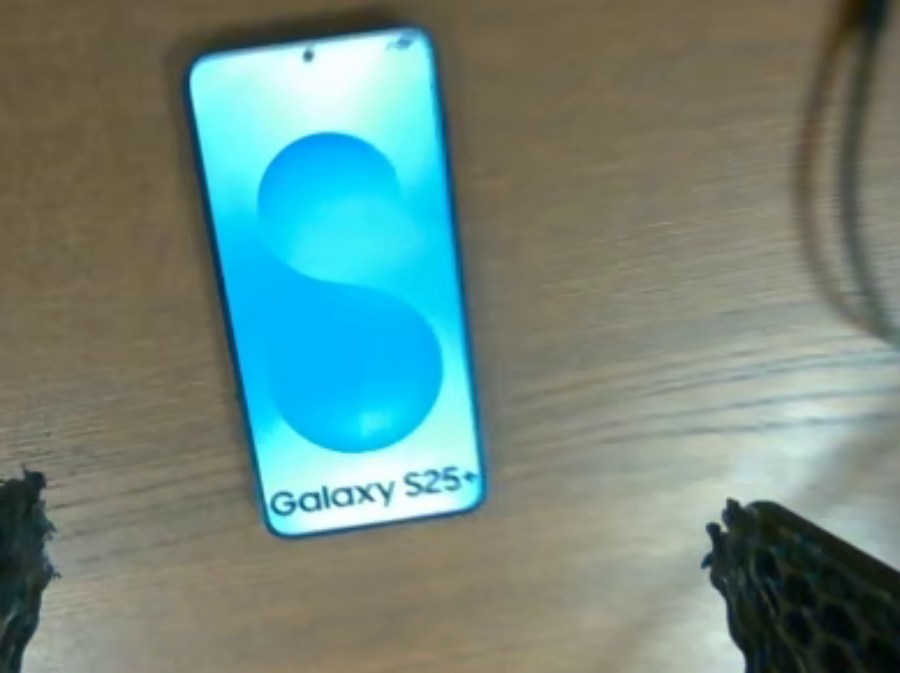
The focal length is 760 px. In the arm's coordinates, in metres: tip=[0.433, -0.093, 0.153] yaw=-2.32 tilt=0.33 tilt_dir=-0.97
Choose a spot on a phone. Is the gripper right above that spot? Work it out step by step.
Phone: pixel (315, 109)
Where the gripper would land: (358, 311)
Offset right in the image ≈ -0.014 m
Offset up in the image ≈ 0.063 m
Image right, in the arm's axes = (cos(yaw), sin(yaw)) = (cos(-2.32), sin(-2.32)) = (-0.681, -0.732)
Image up, in the arm's axes = (-sin(yaw), cos(yaw)) = (0.732, -0.681)
Move = offset right × image right + offset up × image up = -0.014 × (-0.681, -0.732) + 0.063 × (0.732, -0.681) = (0.056, -0.033) m
New position = tip + move = (0.433, -0.093) + (0.056, -0.033) = (0.489, -0.126) m
Length of the move = √(0.056² + (-0.033)²) = 0.065 m
Lined up (within 0.02 m)? 0.065 ≥ 0.02, so no
